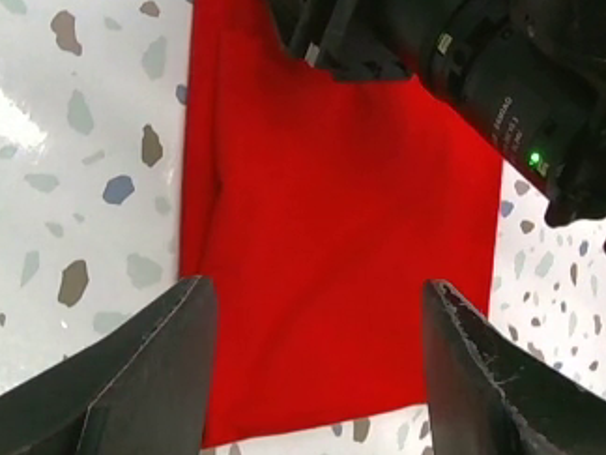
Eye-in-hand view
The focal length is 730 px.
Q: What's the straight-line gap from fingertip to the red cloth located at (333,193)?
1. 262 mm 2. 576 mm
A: 1
